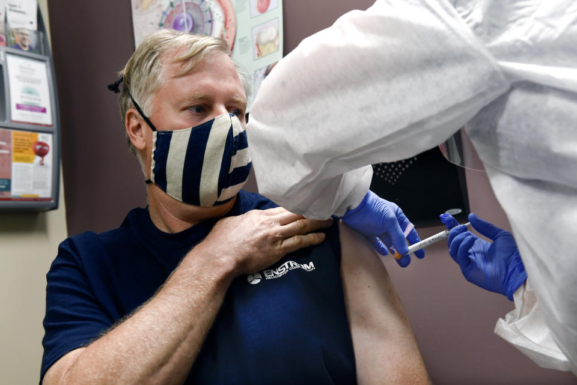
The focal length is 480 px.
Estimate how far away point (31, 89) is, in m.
2.119
